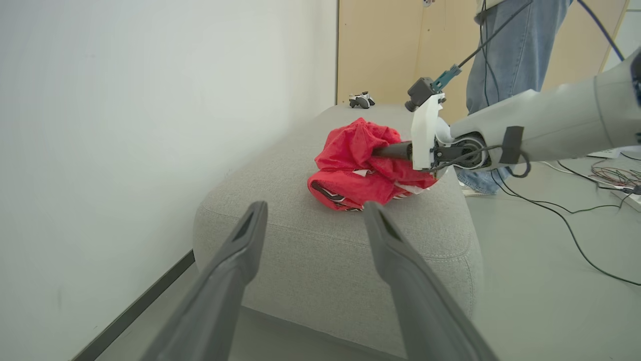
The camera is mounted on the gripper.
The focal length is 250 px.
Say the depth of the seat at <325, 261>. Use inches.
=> About 16.8 in
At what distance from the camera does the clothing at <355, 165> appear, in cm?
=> About 44.3 cm
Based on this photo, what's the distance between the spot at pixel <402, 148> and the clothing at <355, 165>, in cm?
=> About 9.4 cm
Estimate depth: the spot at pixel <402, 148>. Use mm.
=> About 374 mm
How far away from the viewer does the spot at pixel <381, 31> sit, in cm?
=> About 181.4 cm
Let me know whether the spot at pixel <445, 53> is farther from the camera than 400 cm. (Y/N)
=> N
